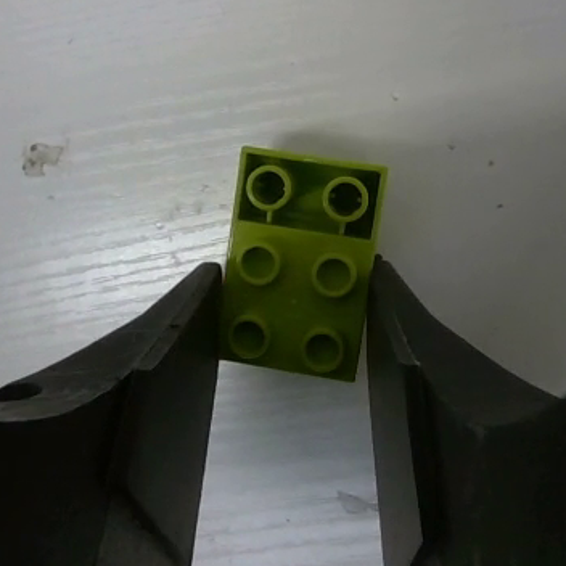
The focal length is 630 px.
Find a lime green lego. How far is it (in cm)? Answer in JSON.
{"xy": [306, 216], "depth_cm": 13.6}
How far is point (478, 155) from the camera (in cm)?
14.5
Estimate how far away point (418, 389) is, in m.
0.076
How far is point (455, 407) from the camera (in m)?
0.066
